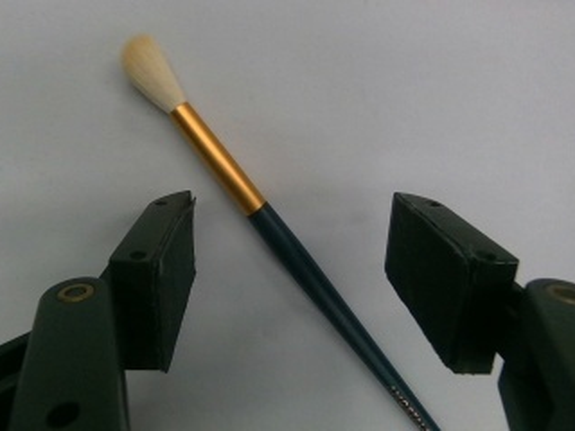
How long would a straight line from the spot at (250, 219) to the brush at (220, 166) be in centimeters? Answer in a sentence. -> The straight-line distance between the spot at (250, 219) and the brush at (220, 166) is 1.8 centimeters.
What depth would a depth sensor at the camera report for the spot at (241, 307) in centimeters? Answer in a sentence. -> Looking through the camera, the spot at (241, 307) is about 12.0 centimeters away.
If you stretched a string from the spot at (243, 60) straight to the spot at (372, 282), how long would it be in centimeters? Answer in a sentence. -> The estimated distance from the spot at (372, 282) to the spot at (243, 60) is 8.1 centimeters.
